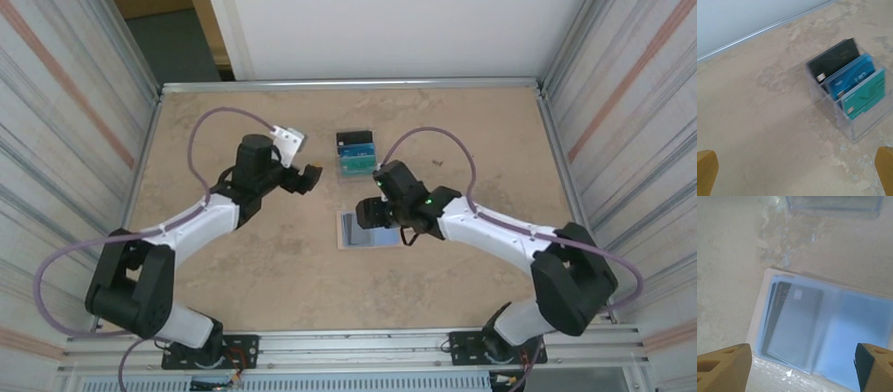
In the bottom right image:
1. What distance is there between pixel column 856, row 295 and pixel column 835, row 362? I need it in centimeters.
7.4 centimeters.
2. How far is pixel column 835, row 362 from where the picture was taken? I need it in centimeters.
16.7 centimeters.
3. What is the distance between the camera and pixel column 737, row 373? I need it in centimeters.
7.8 centimeters.
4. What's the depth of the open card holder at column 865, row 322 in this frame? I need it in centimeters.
16.2 centimeters.
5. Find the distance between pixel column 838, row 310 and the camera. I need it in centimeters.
17.2 centimeters.
